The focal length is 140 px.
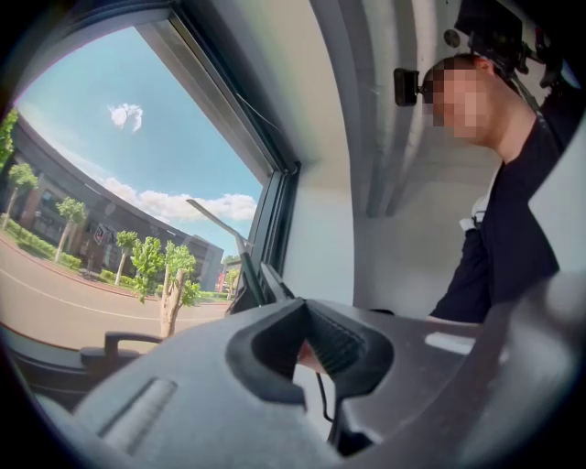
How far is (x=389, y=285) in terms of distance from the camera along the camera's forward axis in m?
1.145

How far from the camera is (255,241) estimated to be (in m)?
0.499

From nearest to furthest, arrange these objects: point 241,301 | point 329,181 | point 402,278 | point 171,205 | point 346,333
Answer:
point 346,333 < point 241,301 < point 171,205 < point 329,181 < point 402,278

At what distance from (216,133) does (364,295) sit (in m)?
1.556

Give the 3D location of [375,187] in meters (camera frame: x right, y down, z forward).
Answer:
(0.644, -0.383, 1.054)

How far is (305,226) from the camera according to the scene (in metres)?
0.528

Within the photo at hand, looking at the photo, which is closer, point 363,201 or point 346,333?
point 346,333

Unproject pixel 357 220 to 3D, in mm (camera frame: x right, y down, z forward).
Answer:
(659, -140, 1499)

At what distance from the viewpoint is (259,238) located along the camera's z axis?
49.7 centimetres

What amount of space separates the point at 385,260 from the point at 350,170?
108.2 cm

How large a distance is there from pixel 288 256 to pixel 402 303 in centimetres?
128.3

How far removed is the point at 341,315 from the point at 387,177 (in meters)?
1.178

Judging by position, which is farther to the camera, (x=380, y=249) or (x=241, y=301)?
(x=380, y=249)

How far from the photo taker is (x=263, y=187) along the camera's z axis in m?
0.634

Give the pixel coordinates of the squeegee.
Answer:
[218, 222]

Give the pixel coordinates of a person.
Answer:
[513, 220]

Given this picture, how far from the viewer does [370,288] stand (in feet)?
3.909

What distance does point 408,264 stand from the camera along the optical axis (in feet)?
3.801

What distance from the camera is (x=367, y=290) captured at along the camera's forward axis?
1189mm
